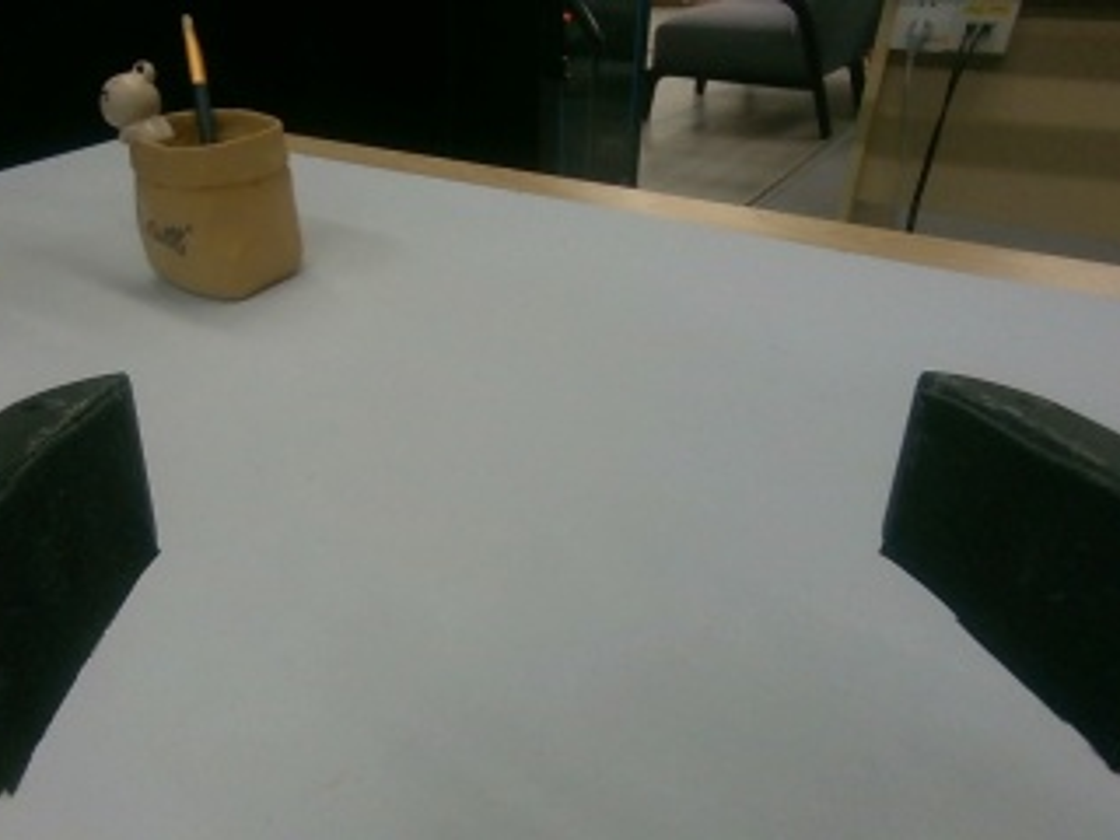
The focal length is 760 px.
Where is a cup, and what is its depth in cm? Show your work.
Position in the image: (215, 190)
Endpoints: (137, 214), (293, 196)
Size in the image = √((293 - 137)² + (214 - 196)²) = 157 px
True size ≈ 7.8 cm
Distance from the camera = focal length × true size / size in the image = 760 × 7.8 / 157 = 37.8 cm
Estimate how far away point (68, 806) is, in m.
0.17
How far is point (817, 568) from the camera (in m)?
0.21
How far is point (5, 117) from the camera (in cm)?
93.4
